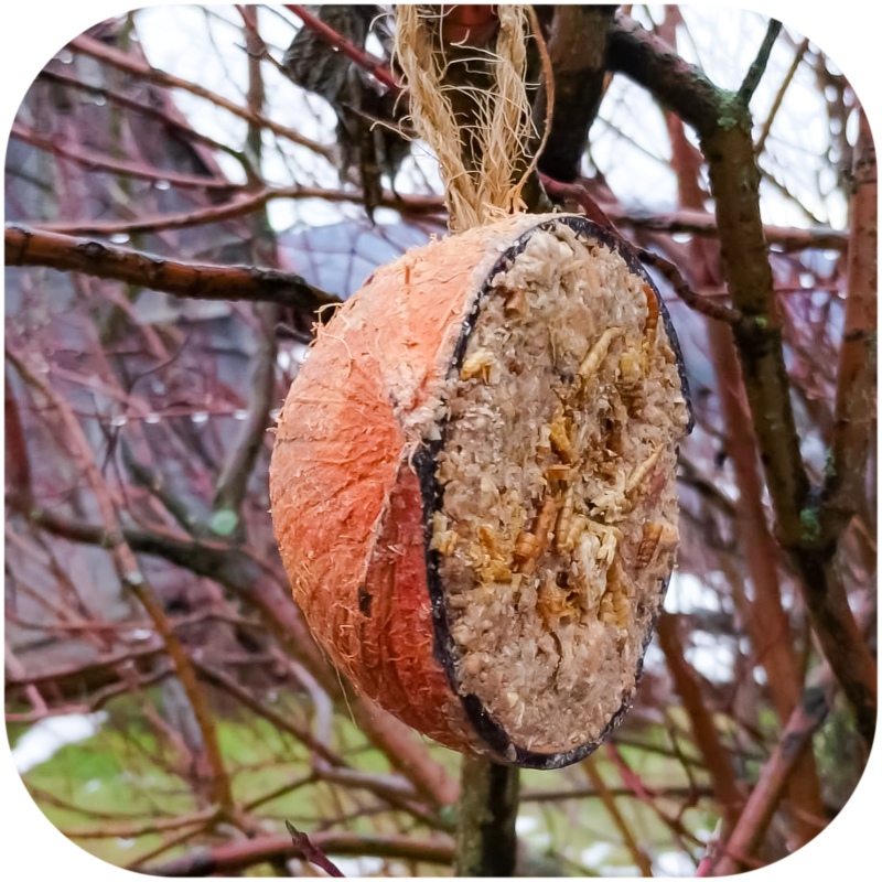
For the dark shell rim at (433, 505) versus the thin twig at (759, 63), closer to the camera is the dark shell rim.
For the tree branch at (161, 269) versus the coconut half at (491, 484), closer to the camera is the coconut half.
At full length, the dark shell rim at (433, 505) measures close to 11.2 cm.
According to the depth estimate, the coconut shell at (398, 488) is 24.1 cm from the camera.
